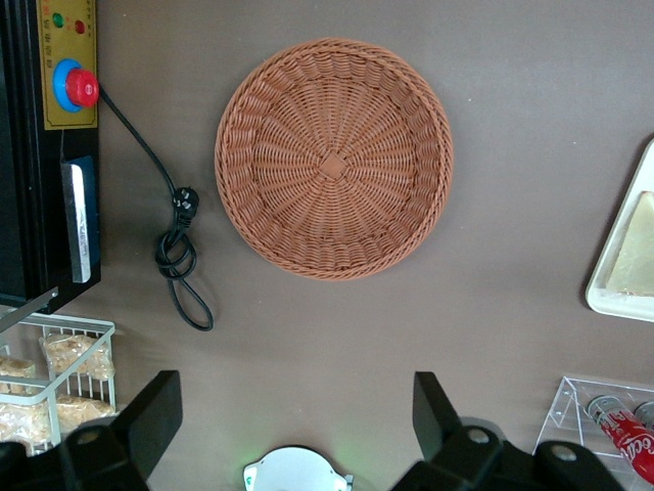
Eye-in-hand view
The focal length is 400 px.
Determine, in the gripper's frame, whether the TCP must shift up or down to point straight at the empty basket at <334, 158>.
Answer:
Up
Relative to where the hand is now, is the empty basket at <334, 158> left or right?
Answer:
Right
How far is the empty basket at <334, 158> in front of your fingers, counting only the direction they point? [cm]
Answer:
38.4 cm
